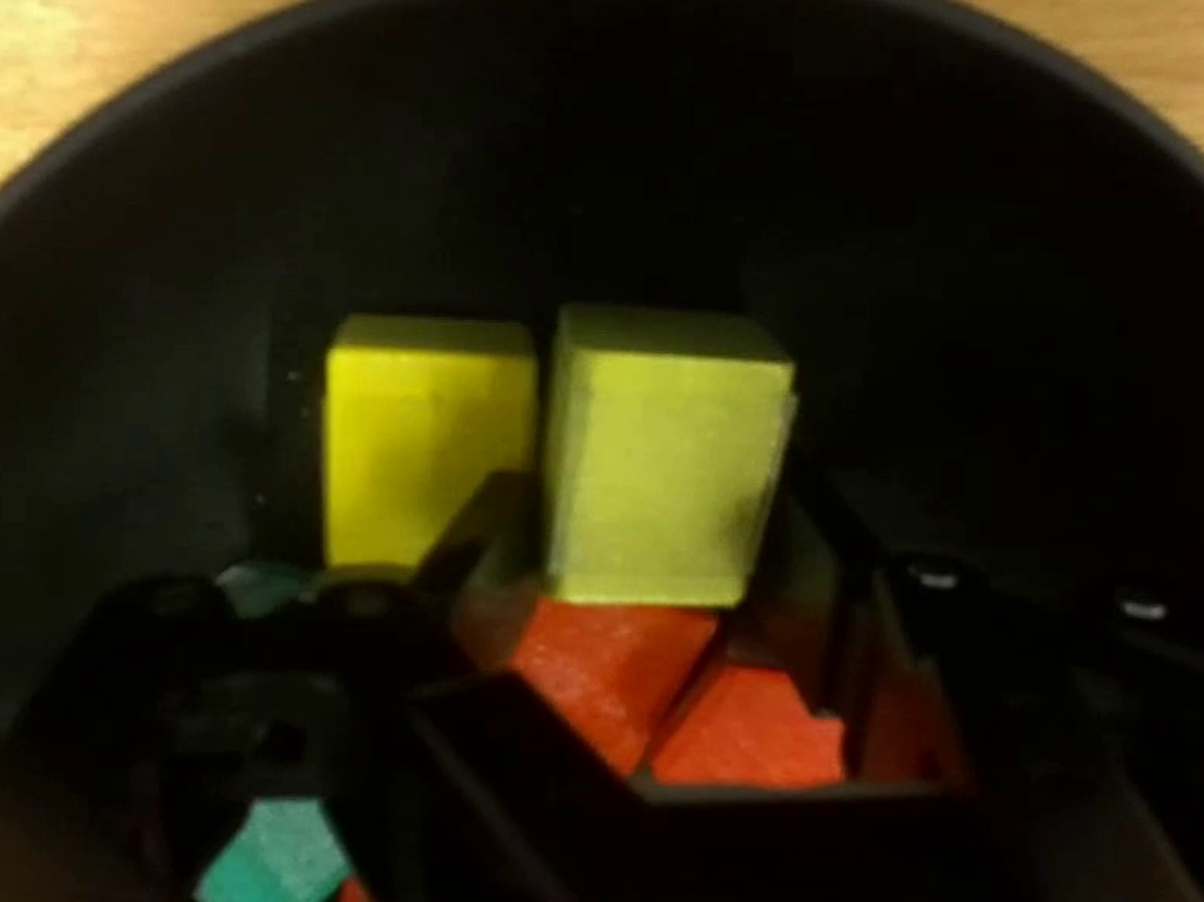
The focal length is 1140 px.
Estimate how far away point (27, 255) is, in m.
0.127
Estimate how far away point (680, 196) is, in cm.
15.4
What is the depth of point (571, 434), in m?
0.147
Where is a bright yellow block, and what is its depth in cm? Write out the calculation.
Position in the image: (424, 434)
Edge pixels: (320, 443), (537, 443)
Apparent size = 537 - 320 = 217 px
True size ≈ 3.0 cm
Depth = focal length × true size / apparent size = 1140 × 3.0 / 217 = 15.8 cm
